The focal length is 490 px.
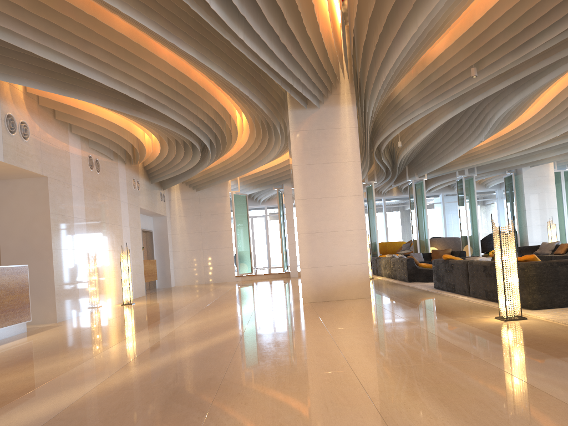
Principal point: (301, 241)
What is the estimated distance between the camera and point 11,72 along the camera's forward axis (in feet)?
21.6

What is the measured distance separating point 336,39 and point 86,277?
6.80m

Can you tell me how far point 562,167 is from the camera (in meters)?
19.7

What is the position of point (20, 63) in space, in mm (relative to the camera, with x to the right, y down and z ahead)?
(-3778, -2398, 6631)

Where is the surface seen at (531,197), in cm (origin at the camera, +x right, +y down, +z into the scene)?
(886, -168, 1893)

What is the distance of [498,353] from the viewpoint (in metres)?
3.93

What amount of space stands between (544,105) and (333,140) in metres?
5.90

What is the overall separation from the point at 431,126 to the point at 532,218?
31.7ft

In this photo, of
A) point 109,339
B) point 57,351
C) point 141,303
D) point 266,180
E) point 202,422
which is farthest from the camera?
point 266,180

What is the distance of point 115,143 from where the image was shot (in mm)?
11883

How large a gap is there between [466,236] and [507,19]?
533 inches

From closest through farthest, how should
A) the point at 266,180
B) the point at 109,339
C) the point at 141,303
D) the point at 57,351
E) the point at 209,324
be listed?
the point at 57,351, the point at 109,339, the point at 209,324, the point at 141,303, the point at 266,180

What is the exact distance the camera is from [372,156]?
58.0 feet

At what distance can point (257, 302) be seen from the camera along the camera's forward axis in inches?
385

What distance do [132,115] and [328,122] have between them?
11.3 ft

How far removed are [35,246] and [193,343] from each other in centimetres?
486

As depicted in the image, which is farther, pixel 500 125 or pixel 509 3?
pixel 500 125

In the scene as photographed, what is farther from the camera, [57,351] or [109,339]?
[109,339]

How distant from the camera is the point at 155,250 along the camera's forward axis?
18.0 m

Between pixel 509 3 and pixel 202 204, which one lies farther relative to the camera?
pixel 202 204

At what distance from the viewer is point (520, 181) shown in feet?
62.8

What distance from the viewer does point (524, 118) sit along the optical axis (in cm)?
1306

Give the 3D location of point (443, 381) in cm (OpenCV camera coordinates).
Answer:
(94, 93, 326)
